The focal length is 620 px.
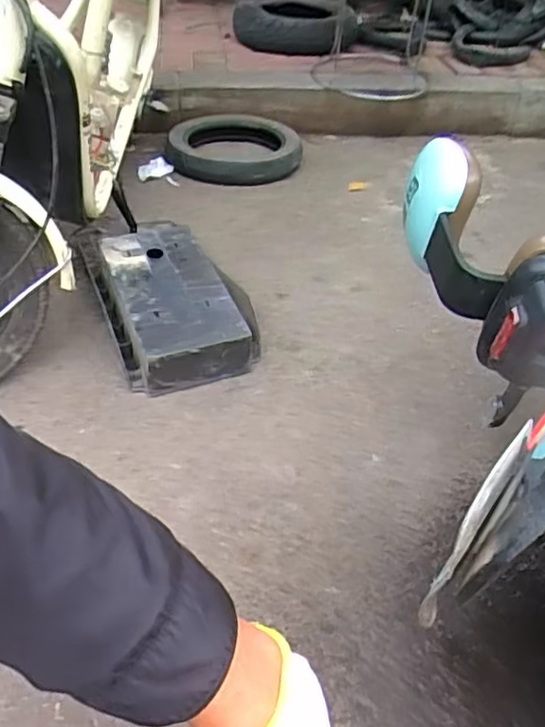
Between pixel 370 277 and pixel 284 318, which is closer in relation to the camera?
pixel 284 318

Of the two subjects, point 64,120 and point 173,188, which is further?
point 173,188

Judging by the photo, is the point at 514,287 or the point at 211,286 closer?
the point at 514,287

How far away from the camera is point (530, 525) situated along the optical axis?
1.496 ft

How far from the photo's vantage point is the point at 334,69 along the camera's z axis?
1.794 meters

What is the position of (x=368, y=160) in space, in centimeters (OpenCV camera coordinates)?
(25.3, -53.6, 163.8)

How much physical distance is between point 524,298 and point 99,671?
518mm

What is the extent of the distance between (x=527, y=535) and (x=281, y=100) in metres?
1.539

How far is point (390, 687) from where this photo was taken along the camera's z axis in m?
0.618

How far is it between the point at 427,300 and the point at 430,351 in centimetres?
14.1

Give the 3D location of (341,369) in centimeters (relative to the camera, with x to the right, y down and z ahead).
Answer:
(11.2, 0.9, 100.5)

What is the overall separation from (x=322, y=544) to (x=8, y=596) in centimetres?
53.7

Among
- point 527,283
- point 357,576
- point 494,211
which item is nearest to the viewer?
point 527,283

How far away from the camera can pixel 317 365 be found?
100.7 centimetres

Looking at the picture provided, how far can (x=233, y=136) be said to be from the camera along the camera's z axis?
1.706m

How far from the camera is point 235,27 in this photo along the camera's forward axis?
1914mm

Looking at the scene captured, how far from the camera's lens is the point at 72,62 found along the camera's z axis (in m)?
0.774

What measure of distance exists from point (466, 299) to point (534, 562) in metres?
0.327

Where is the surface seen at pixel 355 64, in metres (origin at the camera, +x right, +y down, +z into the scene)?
(0.242, -0.867, 1.800)

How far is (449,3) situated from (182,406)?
5.952ft

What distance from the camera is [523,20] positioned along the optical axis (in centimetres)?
201.0

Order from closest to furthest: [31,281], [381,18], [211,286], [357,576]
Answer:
[357,576]
[31,281]
[211,286]
[381,18]

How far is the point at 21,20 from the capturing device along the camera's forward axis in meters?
0.720
